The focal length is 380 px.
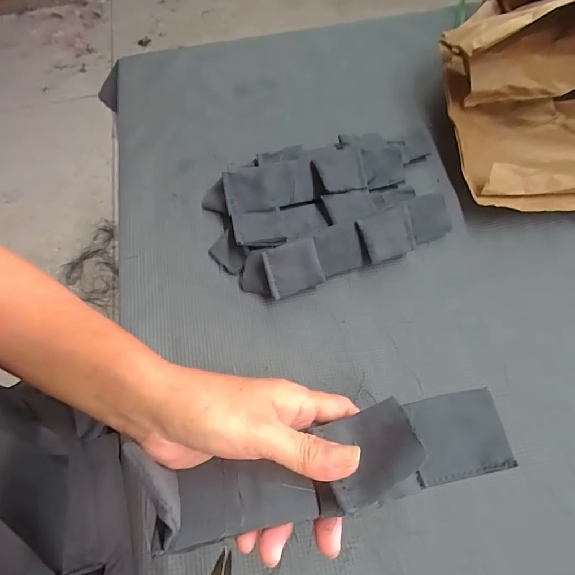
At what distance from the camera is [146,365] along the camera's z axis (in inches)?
7.97

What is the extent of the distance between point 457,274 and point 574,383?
131 mm

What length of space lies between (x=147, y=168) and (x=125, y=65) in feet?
0.682

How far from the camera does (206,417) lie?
0.183 metres

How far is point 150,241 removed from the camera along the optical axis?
1.329ft

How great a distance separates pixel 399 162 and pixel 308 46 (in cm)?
22.8

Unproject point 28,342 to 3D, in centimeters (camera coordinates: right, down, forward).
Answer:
(-15.1, 3.2, 22.2)

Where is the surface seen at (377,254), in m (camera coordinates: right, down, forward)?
(0.085, -0.031, 0.359)

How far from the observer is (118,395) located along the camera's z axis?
199mm

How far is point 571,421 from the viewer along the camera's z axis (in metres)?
0.318

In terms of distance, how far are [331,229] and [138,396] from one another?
23.7 cm

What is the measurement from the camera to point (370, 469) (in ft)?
0.633

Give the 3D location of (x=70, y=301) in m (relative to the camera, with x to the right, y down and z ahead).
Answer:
(-0.135, 0.009, 0.237)

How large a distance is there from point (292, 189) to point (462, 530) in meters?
0.337

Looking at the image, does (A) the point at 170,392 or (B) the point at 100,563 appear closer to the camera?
(A) the point at 170,392

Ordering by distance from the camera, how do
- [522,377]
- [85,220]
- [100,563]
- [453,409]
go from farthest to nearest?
[85,220] > [522,377] > [100,563] > [453,409]

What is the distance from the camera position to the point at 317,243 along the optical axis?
0.357 metres

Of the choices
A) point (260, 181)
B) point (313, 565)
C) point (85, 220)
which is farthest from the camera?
point (85, 220)

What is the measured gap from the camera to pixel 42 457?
218 mm

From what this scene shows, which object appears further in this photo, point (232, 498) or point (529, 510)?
point (529, 510)

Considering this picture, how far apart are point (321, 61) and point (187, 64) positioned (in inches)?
7.32

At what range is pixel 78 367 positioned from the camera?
208 millimetres

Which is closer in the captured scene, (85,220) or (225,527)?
(225,527)
